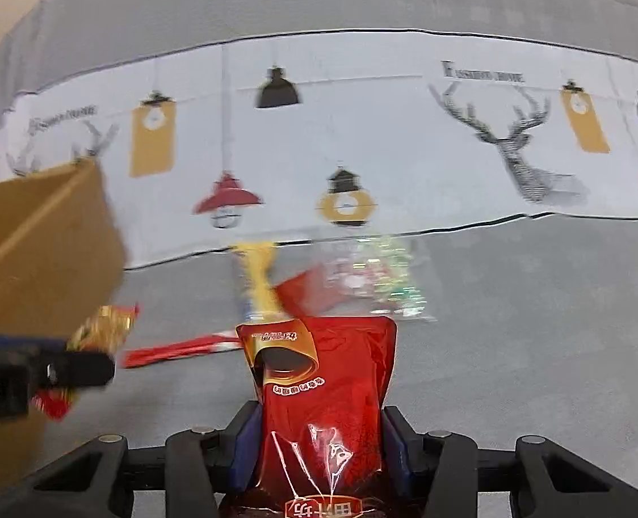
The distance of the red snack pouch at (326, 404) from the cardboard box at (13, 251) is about 10.6 inches.
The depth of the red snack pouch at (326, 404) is 4.9 inches.
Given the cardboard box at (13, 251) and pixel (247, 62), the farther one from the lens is pixel (247, 62).
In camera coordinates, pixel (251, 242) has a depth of 17.8 inches.
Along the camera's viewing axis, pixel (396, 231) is 17.8 inches out.
